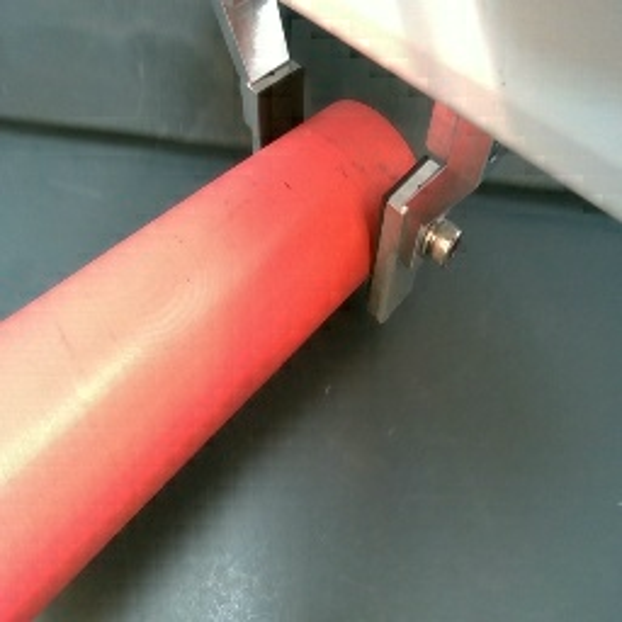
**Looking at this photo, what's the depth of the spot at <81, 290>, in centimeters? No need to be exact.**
Around 10cm.

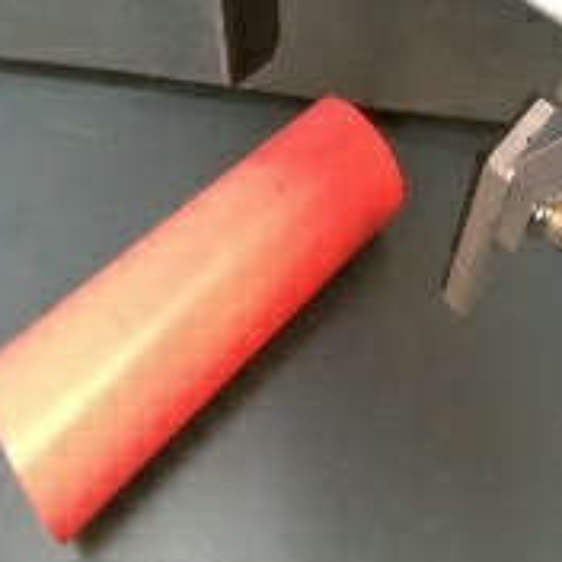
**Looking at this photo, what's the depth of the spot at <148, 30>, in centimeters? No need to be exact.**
Around 25cm.

